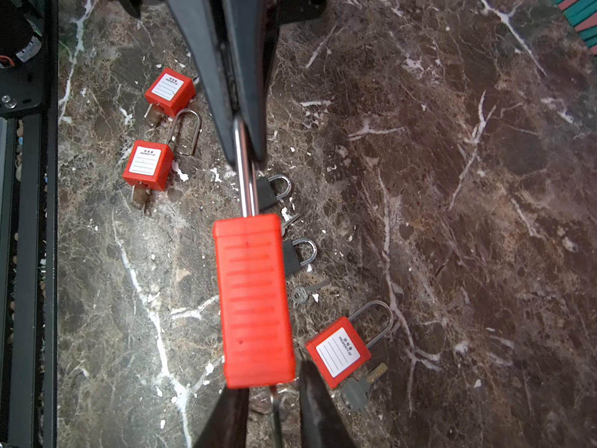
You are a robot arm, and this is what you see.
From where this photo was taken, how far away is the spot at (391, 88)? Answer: Around 34.6 cm.
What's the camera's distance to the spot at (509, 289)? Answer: Around 28.1 cm.
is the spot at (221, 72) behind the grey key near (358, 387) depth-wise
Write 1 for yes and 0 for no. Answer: 0
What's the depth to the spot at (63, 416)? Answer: Around 20.1 cm.
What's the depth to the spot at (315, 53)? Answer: Around 35.2 cm.
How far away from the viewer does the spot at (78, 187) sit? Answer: Around 26.3 cm.
